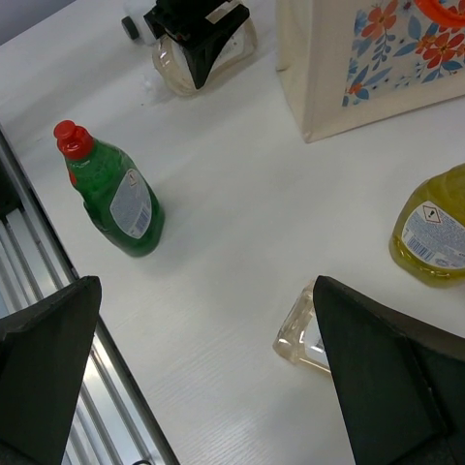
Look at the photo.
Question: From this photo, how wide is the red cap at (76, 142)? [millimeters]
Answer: 30

